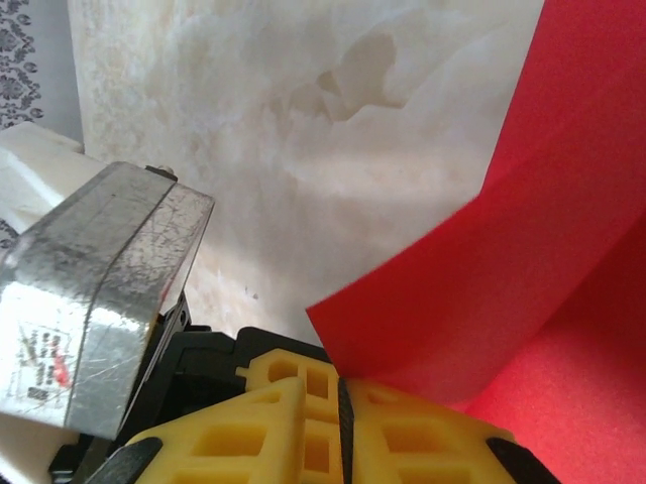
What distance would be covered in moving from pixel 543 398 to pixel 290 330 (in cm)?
12.2

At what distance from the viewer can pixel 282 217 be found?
19.4 centimetres

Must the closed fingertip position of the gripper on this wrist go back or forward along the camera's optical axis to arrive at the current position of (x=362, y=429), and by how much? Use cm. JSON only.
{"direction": "back", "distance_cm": 2.7}

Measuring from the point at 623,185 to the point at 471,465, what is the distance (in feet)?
0.217

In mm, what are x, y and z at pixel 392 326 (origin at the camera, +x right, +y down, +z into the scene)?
(14, 17, 82)

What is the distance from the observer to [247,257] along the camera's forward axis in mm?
224

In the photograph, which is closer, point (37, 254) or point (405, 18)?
point (37, 254)

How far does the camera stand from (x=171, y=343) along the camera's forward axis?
0.126 metres

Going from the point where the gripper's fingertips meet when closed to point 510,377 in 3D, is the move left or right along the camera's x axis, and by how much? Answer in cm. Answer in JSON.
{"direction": "right", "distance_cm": 5.2}

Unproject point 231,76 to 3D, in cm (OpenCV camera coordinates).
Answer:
(-4.9, -9.1, 21.2)

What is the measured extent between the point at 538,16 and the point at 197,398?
0.140 meters

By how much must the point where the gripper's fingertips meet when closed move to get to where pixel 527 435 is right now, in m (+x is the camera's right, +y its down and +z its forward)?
(0.056, 0.017, 0.016)

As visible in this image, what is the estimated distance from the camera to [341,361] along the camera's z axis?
83mm

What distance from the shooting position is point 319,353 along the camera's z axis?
0.137 meters

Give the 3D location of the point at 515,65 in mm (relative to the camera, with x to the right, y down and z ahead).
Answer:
(50, -47, 102)

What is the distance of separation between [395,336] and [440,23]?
0.307 ft

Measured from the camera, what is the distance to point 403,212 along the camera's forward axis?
0.449 ft

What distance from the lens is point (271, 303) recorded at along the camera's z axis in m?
0.211

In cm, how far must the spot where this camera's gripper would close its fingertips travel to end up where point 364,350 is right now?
1.9

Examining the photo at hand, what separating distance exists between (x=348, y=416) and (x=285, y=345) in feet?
0.211

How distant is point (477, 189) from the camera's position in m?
0.115

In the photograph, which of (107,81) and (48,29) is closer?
(107,81)

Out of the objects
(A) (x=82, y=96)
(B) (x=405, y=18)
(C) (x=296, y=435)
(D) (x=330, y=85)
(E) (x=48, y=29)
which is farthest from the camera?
(E) (x=48, y=29)

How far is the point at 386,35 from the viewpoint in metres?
0.132

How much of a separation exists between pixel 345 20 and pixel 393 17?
0.023 m

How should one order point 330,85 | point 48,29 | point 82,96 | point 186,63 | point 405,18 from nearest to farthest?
point 405,18 → point 330,85 → point 186,63 → point 82,96 → point 48,29

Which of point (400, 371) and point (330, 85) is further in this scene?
point (330, 85)
